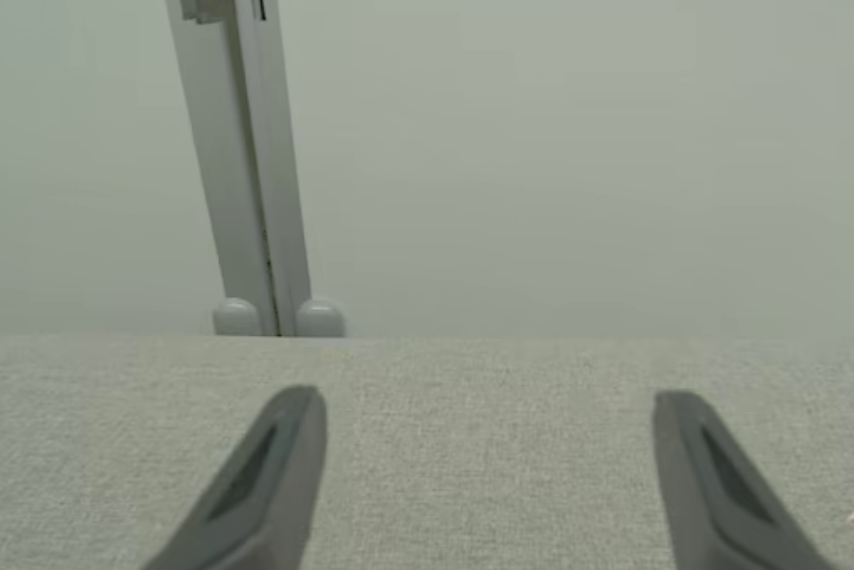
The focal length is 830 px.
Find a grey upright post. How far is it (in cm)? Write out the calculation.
Location: (226, 46)
Opposite edges: (176, 49), (280, 31)
Apparent size = sqrt((280 - 176)^2 + (49 - 31)^2) = 106 px
Actual size ≈ 7.9 cm
Depth = focal length * actual size / apparent size = 830 * 7.9 / 106 = 61.9 cm
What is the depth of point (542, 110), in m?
0.622
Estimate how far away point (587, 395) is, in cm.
36.5
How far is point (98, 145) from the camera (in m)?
0.648
